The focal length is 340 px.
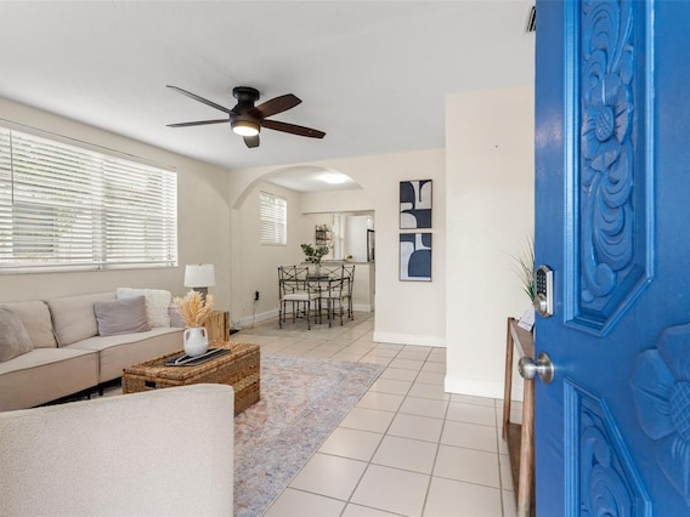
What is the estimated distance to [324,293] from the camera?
6.35 metres

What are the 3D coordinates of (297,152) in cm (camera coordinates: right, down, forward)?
(-63, -142, 455)

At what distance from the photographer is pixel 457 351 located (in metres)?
2.97

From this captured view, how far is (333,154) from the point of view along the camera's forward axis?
4.70 m

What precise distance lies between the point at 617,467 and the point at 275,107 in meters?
2.72

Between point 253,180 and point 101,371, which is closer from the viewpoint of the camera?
point 101,371

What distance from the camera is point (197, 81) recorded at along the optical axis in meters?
2.70

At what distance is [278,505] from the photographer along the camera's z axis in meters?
1.66

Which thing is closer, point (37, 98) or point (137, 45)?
point (137, 45)

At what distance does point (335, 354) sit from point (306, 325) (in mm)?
1715

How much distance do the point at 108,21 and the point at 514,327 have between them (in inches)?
118

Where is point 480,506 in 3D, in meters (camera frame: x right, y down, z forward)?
(0.66, 1.20, 1.62)

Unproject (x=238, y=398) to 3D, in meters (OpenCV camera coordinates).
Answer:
(-0.79, 1.05, 2.56)

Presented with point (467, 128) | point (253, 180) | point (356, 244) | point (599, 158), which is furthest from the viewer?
point (356, 244)

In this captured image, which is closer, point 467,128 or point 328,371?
point 467,128

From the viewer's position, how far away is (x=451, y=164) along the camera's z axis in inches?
115

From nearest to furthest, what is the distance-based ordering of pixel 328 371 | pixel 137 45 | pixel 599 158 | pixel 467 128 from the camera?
pixel 599 158 → pixel 137 45 → pixel 467 128 → pixel 328 371

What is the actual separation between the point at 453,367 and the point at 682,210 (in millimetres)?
2858

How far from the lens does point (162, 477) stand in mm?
963

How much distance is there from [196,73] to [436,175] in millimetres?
2967

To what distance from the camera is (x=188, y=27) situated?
80.9 inches

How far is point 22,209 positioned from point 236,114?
2.16 metres

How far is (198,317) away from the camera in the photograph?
2433 mm
